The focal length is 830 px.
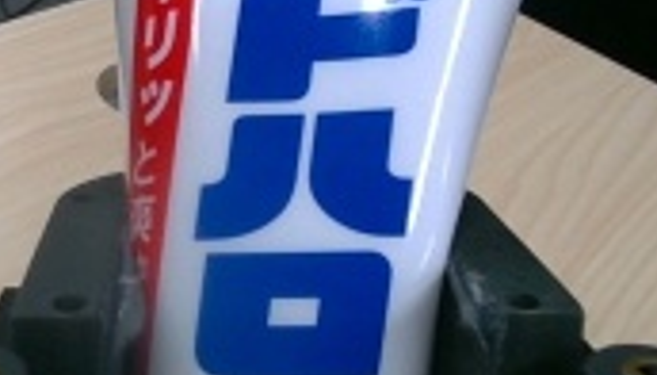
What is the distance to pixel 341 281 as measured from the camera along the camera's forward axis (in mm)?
83

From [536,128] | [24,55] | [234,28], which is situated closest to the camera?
[234,28]

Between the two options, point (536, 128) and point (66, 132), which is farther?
point (536, 128)

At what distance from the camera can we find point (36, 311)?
2.82 inches

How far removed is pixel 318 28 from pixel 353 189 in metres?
0.02

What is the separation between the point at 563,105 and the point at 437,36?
1.283 ft

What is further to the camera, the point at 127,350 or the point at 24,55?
the point at 24,55

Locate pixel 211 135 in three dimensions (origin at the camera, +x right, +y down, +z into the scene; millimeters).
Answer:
(-11, -5, 80)

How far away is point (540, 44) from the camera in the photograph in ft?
1.65

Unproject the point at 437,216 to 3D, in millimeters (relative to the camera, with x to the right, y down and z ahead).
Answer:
(10, 3, 85)

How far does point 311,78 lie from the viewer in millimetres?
80

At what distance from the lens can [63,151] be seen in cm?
33.5

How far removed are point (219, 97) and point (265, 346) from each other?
0.03 meters

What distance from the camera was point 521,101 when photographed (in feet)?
1.47

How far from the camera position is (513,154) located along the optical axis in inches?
16.20

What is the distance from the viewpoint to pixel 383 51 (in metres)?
0.08

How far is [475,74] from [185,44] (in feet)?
0.09

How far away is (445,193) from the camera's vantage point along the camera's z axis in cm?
8.5

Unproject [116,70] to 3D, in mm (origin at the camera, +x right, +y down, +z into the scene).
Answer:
(-101, -56, 387)

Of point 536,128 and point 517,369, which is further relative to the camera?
point 536,128

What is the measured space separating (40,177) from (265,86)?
26.4 centimetres

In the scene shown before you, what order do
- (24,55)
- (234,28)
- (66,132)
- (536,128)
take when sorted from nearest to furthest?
1. (234,28)
2. (66,132)
3. (24,55)
4. (536,128)
